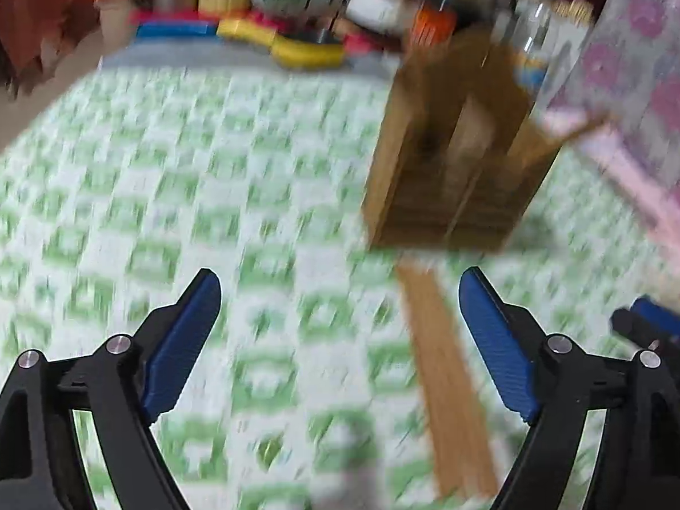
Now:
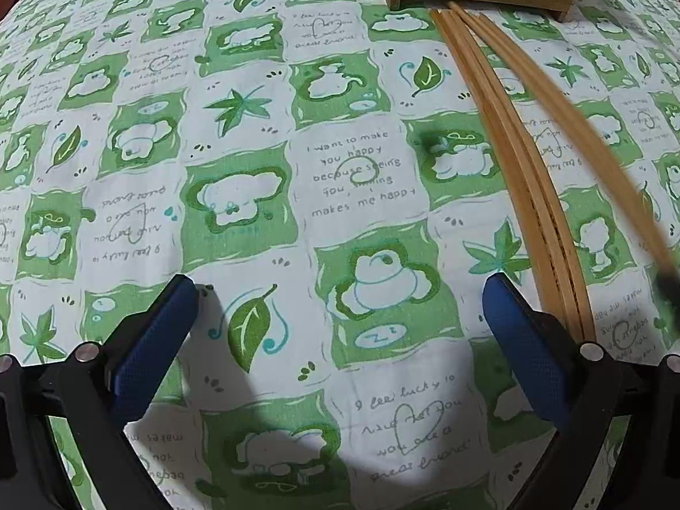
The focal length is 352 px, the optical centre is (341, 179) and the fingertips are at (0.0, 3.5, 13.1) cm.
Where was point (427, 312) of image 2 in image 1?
[364, 450]
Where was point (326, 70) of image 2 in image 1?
[320, 306]
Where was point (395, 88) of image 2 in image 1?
[362, 322]
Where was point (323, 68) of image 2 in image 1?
[318, 305]
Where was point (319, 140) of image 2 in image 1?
[313, 353]
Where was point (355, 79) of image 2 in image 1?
[338, 314]
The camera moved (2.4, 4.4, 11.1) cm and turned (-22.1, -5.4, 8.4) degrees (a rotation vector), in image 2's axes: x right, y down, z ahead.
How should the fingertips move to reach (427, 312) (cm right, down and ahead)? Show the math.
Same point in image 1: (364, 450)
Lens distortion: too large to triangulate
Depth ≈ 10.8 cm
Right of the camera ≈ 2.8 cm
Down from the camera ≈ 4.4 cm
Offset = (right, down, depth) - fingertips = (2.8, 4.4, 10.8) - (0.0, 3.5, 13.1) = (2.8, 0.9, -2.3) cm
Between the fingers? maybe
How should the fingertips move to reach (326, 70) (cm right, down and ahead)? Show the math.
Same point in image 1: (320, 306)
Lens distortion: too large to triangulate
Depth ≈ 16.5 cm
Right of the camera ≈ -0.7 cm
Down from the camera ≈ -5.3 cm
Offset = (right, down, depth) - fingertips = (-0.7, -5.3, 16.5) - (0.0, 3.5, 13.1) = (-0.7, -8.8, 3.4) cm
Between the fingers? no
